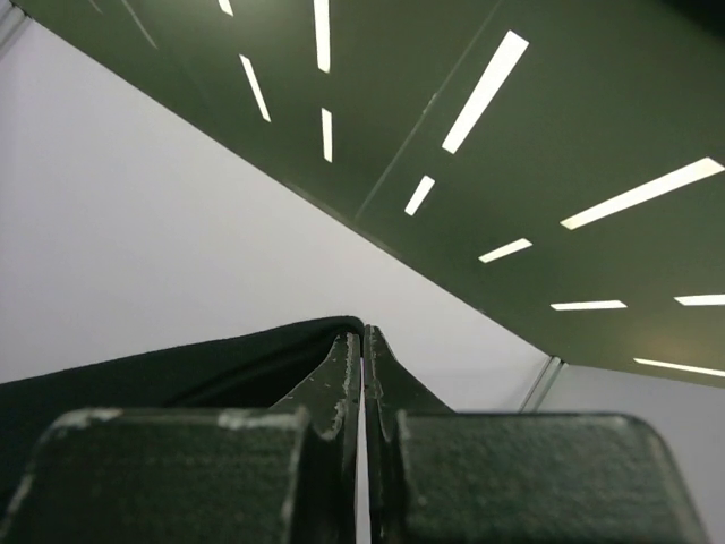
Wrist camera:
Find the distance between the spot at (420, 320) and the camera.
[A] 80.2 centimetres [B] 121.9 centimetres [C] 52.7 centimetres
Answer:
A
How much distance separates the camera from the spot at (525, 357)?
[A] 134.8 centimetres [B] 48.2 centimetres [C] 225.4 centimetres [D] 80.6 centimetres
Answer:
D
Depth to the spot at (169, 84), please.
[A] 147.5 centimetres [B] 70.1 centimetres [C] 33.4 centimetres
Answer:
B
